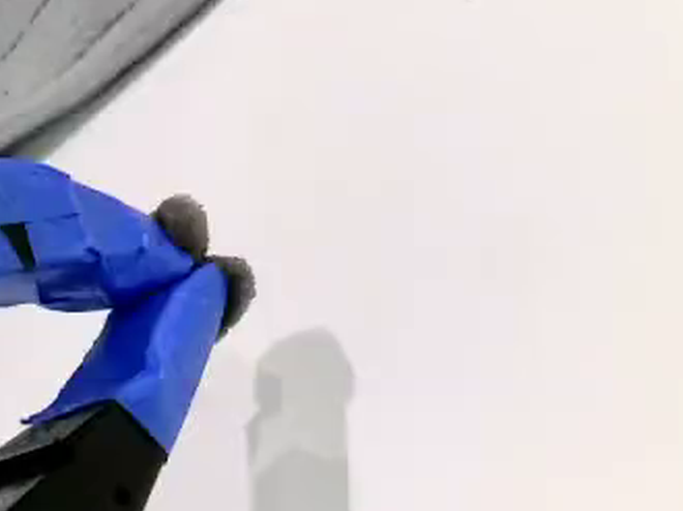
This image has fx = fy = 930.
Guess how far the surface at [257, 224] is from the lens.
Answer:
0.179 meters
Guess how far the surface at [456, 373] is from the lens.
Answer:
0.147 meters
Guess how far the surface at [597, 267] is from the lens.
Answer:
0.136 meters
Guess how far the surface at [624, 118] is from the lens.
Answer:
0.138 meters
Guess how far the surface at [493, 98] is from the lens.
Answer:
0.152 meters
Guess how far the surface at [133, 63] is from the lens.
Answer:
0.216 meters
